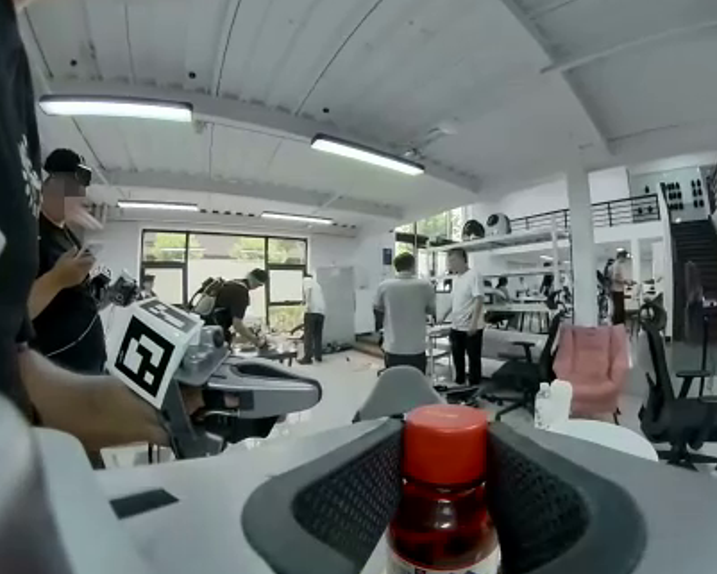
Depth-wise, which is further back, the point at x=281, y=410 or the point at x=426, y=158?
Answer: point at x=426, y=158
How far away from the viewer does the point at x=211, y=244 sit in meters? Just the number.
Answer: 5.84
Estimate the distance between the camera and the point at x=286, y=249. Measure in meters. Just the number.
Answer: 6.18
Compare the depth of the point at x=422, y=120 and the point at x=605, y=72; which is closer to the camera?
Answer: point at x=605, y=72
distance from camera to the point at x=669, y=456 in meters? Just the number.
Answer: 0.76
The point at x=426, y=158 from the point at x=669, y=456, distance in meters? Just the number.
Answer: 3.82
